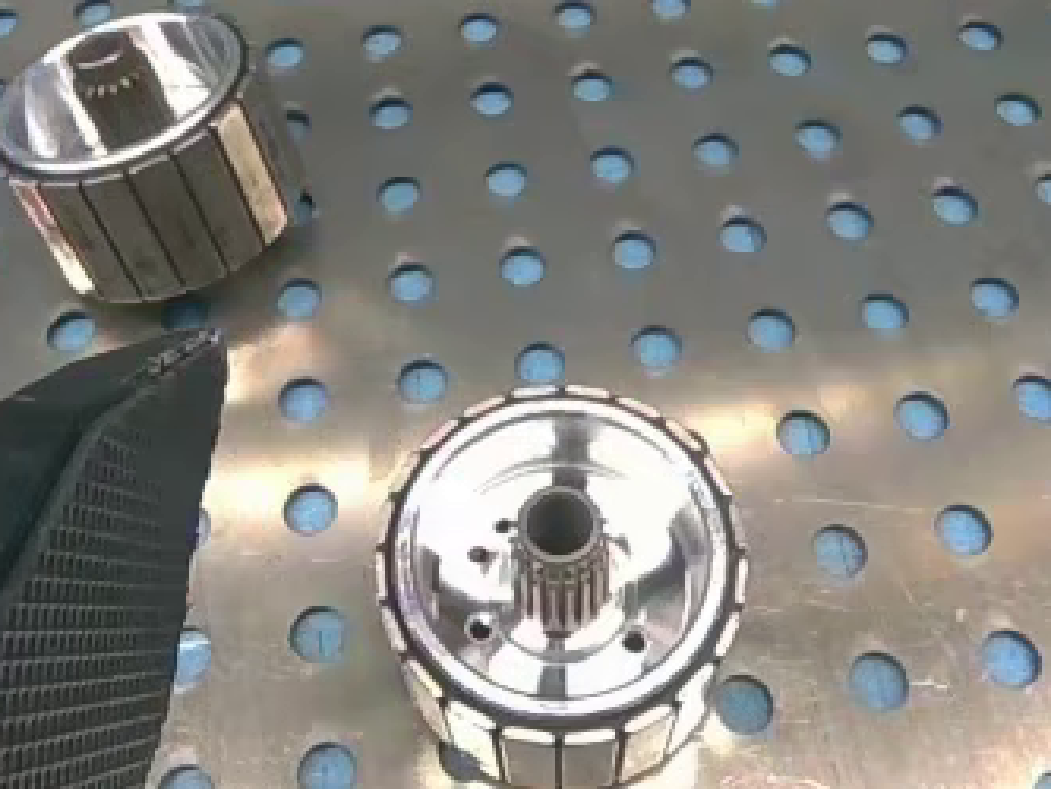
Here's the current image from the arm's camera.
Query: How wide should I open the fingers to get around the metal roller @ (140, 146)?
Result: 0.04 metres or so.
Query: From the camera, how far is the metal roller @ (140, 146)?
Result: About 0.20 metres from the camera.
